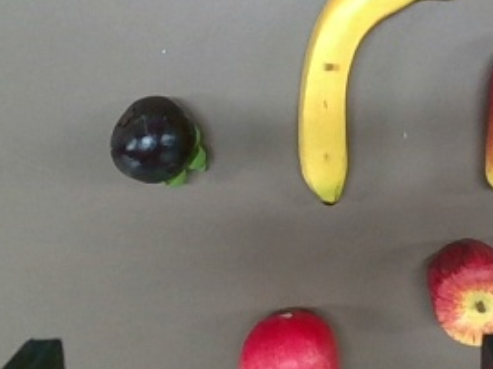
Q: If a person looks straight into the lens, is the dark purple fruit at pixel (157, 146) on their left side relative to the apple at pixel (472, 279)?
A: no
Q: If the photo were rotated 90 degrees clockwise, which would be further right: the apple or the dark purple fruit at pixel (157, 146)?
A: the dark purple fruit
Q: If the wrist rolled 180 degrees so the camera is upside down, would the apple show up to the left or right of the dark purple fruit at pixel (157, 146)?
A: left
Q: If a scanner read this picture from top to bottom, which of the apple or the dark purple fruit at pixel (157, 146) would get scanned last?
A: the apple
